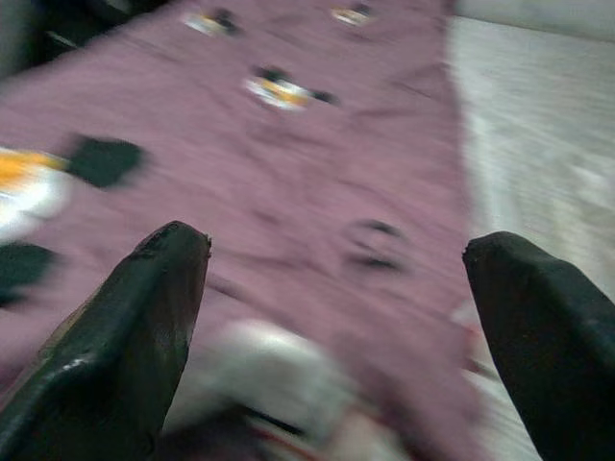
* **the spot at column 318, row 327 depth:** 275 millimetres
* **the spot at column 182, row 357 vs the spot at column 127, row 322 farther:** the spot at column 182, row 357
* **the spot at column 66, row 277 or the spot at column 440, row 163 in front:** the spot at column 66, row 277
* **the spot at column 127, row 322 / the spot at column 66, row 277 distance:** 279 millimetres
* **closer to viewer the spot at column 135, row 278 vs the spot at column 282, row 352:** the spot at column 135, row 278
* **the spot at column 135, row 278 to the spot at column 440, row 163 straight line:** 441 millimetres
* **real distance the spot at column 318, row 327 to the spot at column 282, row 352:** 126 millimetres
